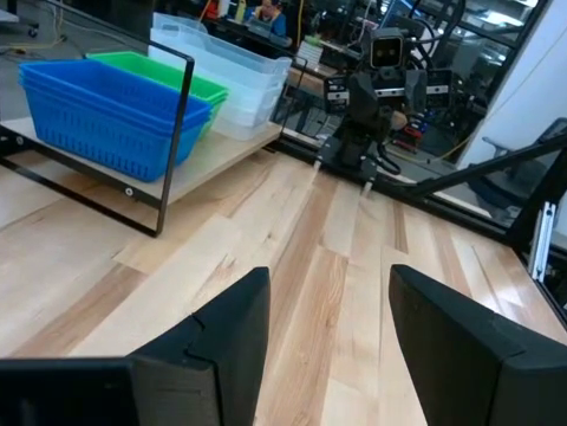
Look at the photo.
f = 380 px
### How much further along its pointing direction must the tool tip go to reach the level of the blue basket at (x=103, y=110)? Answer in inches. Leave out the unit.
10.3

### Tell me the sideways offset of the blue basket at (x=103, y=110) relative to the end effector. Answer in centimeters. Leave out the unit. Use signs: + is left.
18.6

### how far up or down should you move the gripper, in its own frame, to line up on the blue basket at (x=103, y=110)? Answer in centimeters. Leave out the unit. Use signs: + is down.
-2.8

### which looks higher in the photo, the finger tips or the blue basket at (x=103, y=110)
the blue basket at (x=103, y=110)

